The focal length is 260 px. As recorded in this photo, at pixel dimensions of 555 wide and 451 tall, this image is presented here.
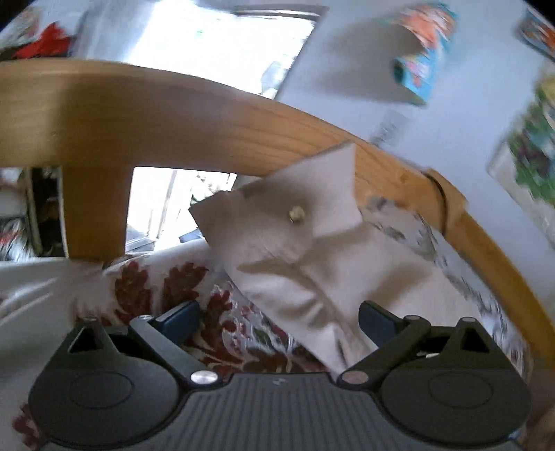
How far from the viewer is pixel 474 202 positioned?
0.466 meters

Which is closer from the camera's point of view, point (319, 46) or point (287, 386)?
point (287, 386)

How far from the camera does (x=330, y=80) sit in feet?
2.469

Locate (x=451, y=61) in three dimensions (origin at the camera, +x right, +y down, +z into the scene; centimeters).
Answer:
(46.1, -48.4, 44.8)

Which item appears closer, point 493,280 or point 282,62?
point 493,280

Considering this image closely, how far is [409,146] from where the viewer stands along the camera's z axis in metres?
0.590

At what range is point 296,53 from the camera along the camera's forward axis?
0.790m

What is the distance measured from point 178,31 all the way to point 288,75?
2.022 feet

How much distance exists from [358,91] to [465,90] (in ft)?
1.120

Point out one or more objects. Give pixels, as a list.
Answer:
- post (94,212)
- sleeve cuff (288,215)
- curved wooden bed rail (208,125)

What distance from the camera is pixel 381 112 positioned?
64.0 cm

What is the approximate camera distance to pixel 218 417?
0.044m

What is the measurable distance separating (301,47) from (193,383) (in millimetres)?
1073

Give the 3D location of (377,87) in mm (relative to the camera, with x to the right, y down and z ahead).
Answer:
(290, -457, 632)

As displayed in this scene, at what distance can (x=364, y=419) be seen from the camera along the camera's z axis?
0.141 feet

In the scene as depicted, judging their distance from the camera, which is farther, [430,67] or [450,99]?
[450,99]

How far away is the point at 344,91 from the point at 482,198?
1.763 ft

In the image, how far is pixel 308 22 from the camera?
72.5 cm
